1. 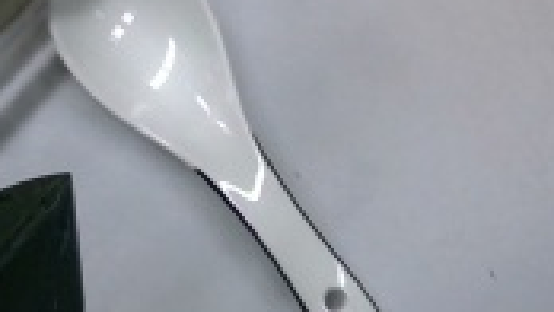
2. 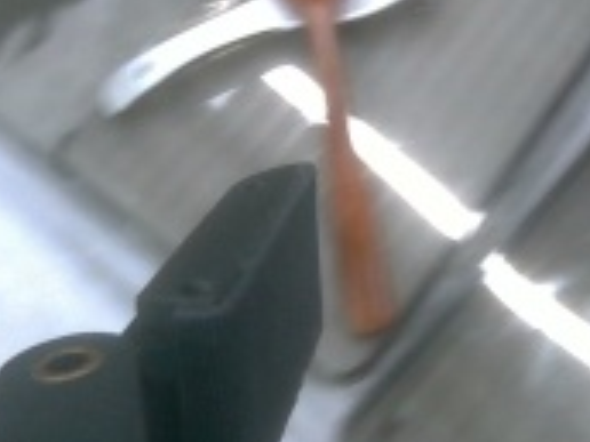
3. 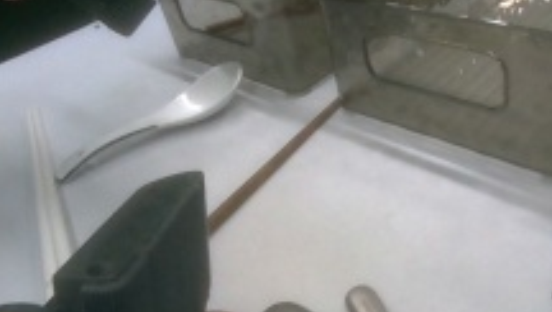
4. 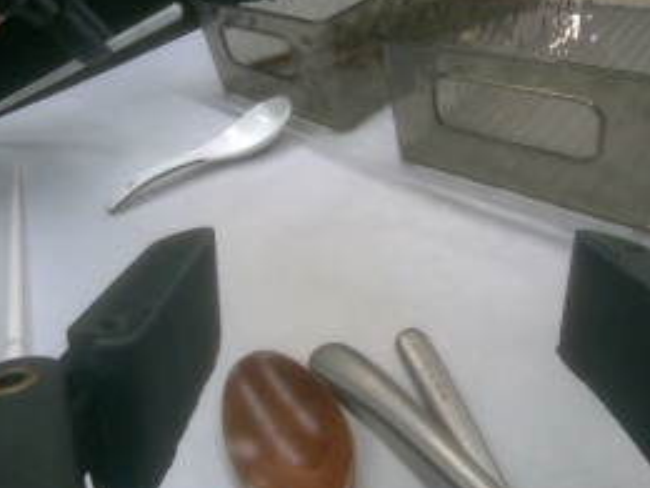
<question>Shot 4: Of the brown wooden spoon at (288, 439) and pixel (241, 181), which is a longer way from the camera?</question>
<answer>pixel (241, 181)</answer>
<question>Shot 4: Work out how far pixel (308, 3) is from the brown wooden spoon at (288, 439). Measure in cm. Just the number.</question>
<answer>40.5</answer>
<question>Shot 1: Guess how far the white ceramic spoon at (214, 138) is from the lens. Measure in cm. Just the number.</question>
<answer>19.4</answer>
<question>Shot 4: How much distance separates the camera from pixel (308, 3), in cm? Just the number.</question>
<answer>47.7</answer>
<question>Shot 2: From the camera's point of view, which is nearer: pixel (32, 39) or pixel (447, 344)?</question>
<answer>pixel (447, 344)</answer>
